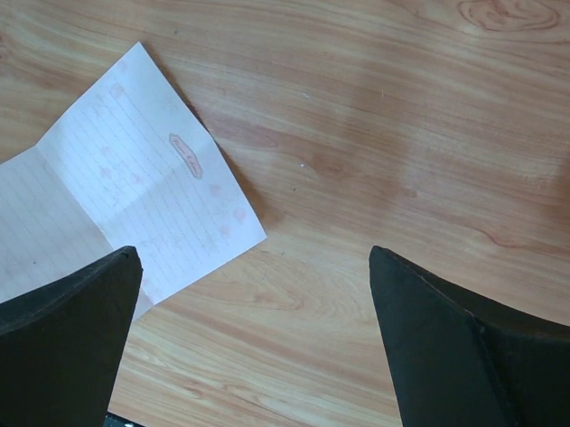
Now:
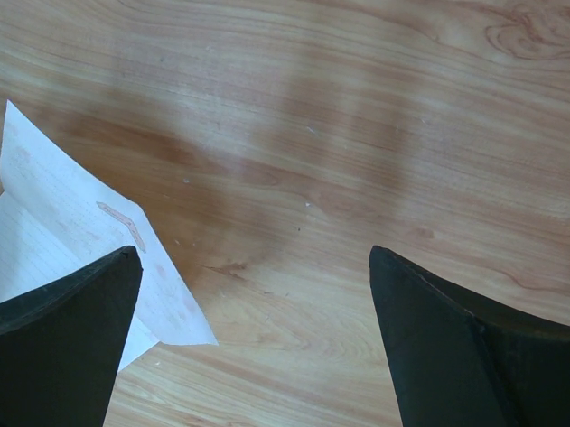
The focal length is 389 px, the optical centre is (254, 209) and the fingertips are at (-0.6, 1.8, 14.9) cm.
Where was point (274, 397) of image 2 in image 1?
[268, 359]
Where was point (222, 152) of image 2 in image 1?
[226, 116]
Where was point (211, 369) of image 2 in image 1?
[209, 330]
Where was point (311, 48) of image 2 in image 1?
[306, 21]
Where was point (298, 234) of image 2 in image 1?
[293, 193]
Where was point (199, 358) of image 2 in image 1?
[198, 319]
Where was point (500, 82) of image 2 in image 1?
[473, 51]
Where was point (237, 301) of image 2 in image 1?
[235, 260]
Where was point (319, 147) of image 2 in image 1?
[314, 112]
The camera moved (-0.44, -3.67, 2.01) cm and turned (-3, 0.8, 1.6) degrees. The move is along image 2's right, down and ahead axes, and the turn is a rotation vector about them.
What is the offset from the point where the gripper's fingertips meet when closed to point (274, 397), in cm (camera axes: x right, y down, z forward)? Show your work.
Match in image 1: (268, 359)
Lens distortion: small
Corrected for the turn = (268, 359) rotated by (3, -0.8, -1.6) degrees = (266, 336)
Disparity in y = 336 − 397 = -61 px
Pixels from centre = 336 − 209 = 127 px
Depth = (focal length × move down − pixels from centre × move ahead) / disparity = (389 × (-3.67) − 127 × 2.01) / (-61) = (-1427.63 − 255.27) / (-61) = -1682.9 / (-61) = 27.6 cm
Right of the camera = (x − centre x) × depth / focal length = (274 − 254) × 27.6 / 389 = 1.4 cm
Down from the camera = (y − centre y) × depth / focal length = (397 − 209) × 27.6 / 389 = 13.3 cm
Offset = (right, down, depth) − fingertips = (1.4, 13.3, 27.6) − (-0.6, 1.8, 14.9) = (2.0, 11.5, 12.7) cm
Between the fingers? no
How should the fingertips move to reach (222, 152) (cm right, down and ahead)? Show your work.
Match in image 1: (226, 116)
Lens distortion: small
Corrected for the turn = (226, 116) rotated by (3, -0.8, -1.6) degrees = (217, 95)
Disparity in y = 95 − 152 = -57 px
Pixels from centre = 95 − 209 = -114 px
Depth = (focal length × move down − pixels from centre × move ahead) / disparity = (389 × (-3.67) − (-114) × 2.01) / (-57) = (-1427.63 − (-229.14)) / (-57) = -1198.49 / (-57) = 21.0 cm
Right of the camera = (x − centre x) × depth / focal length = (222 − 254) × 21.0 / 389 = -1.7 cm
Down from the camera = (y − centre y) × depth / focal length = (152 − 209) × 21.0 / 389 = -3.1 cm
Offset = (right, down, depth) − fingertips = (-1.7, -3.1, 21.0) − (-0.6, 1.8, 14.9) = (-1.1, -4.9, 6.1) cm
Between the fingers? no
